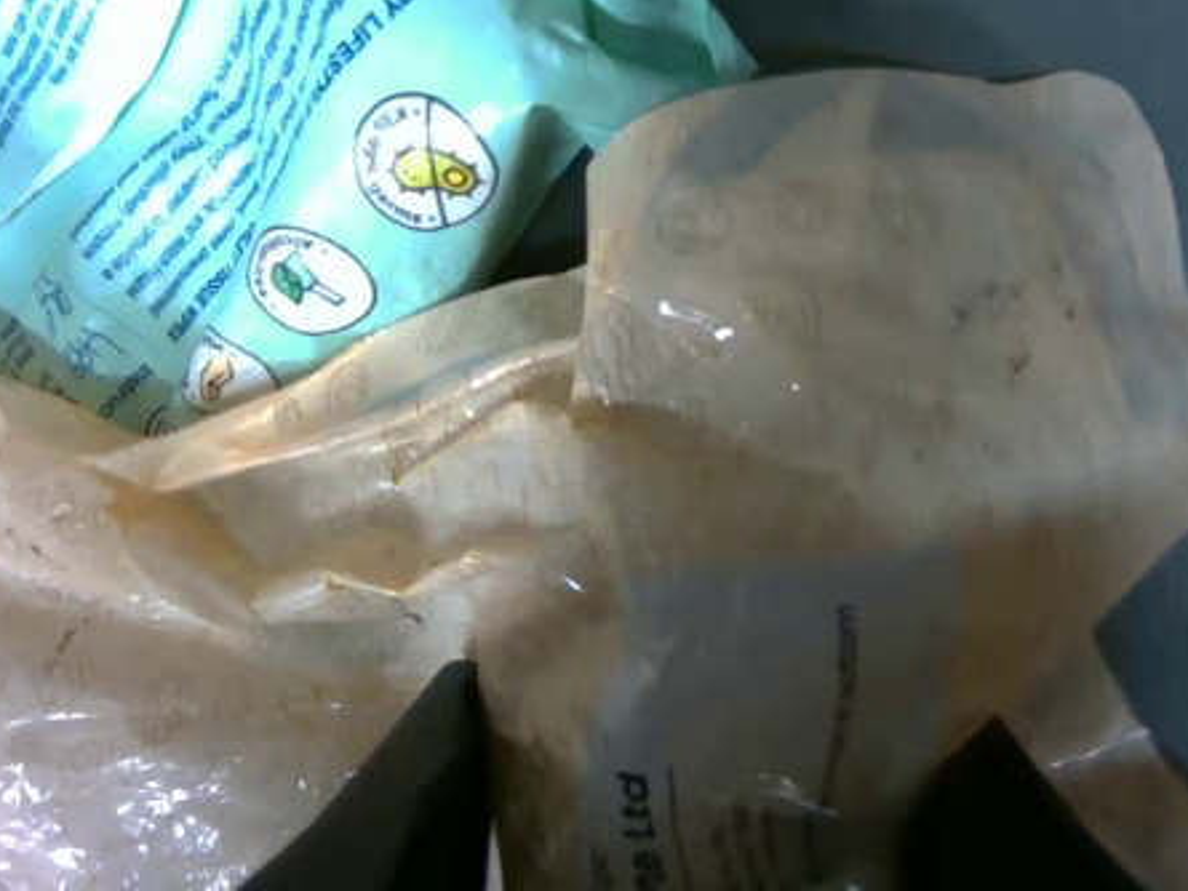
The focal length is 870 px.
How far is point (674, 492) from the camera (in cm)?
7.6
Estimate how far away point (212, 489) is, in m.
0.102
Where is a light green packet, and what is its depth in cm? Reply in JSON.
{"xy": [399, 68], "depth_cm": 7.4}
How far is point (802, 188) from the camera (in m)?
0.078
